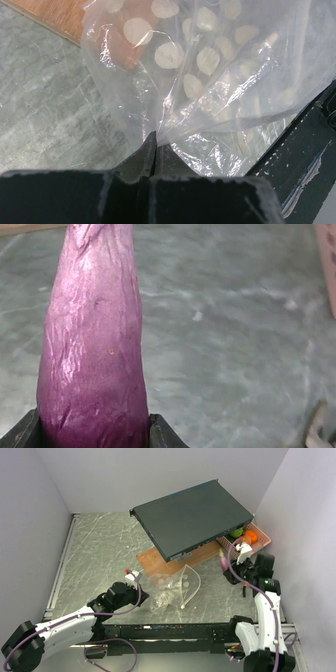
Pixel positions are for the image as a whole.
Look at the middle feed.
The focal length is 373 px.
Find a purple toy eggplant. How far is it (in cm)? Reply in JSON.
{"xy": [94, 367], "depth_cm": 11.8}
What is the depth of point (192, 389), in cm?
29.6
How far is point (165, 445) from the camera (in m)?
0.104
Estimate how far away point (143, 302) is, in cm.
30.4
